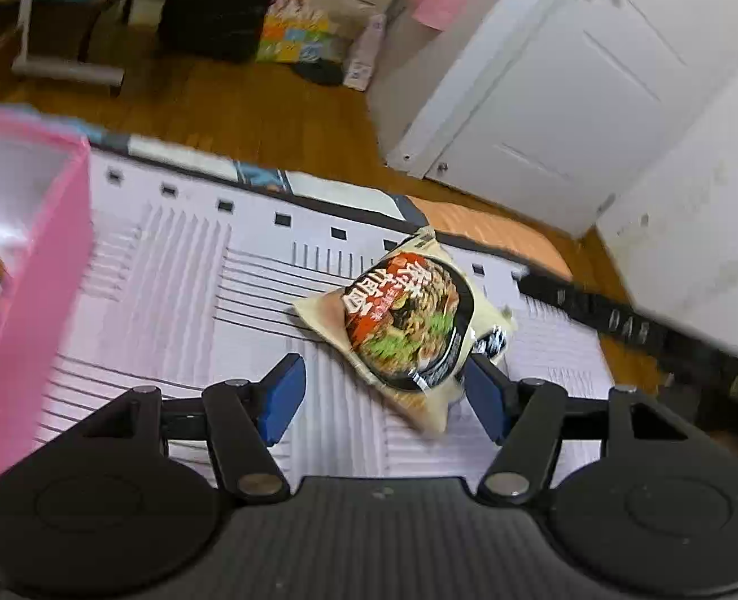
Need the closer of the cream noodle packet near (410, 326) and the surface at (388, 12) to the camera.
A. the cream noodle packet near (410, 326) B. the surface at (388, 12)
A.

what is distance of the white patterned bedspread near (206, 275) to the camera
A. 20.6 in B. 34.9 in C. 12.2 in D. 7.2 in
C.

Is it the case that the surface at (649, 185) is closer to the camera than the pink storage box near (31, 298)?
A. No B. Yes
A.

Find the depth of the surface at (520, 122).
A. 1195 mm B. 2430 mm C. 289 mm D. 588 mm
A.

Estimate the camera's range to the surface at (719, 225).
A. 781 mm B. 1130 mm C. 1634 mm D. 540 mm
B.

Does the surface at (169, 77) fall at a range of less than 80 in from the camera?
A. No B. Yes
B.

